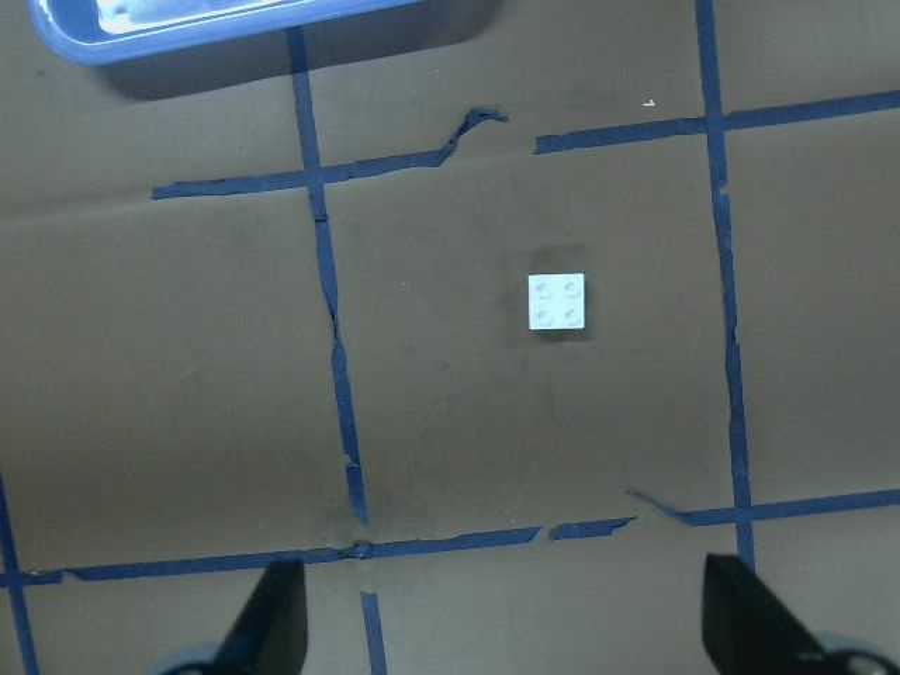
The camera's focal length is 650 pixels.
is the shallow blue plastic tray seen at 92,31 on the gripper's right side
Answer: Nope.
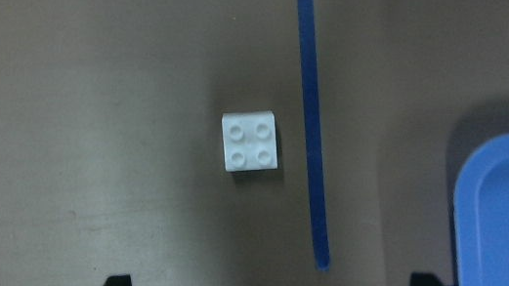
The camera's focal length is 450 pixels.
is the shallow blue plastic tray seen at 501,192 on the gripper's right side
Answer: Yep.
